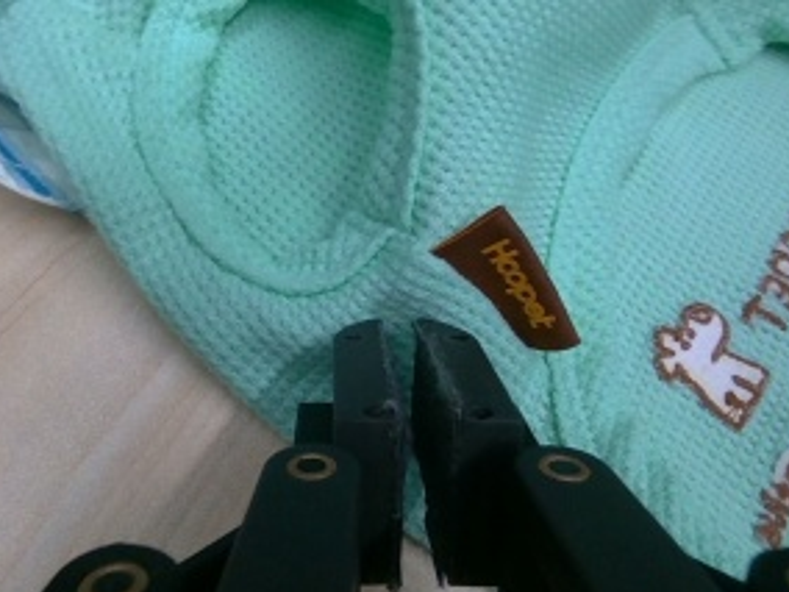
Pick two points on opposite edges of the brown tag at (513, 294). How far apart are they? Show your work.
True span: about 2.5 cm
Edges: (468, 228), (551, 349)
Apparent span = sqrt((551 - 468)^2 + (349 - 228)^2) = 147 px
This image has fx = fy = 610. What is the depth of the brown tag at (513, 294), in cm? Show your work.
Distance = focal length * true span / apparent span = 610 * 2.5 / 147 = 10.4 cm
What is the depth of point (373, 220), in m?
0.102
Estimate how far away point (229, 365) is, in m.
0.096
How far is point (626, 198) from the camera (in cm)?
12.0
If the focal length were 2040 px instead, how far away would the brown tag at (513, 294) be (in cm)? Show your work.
Distance = focal length * true span / apparent span = 2040 * 2.5 / 147 = 34.7 cm
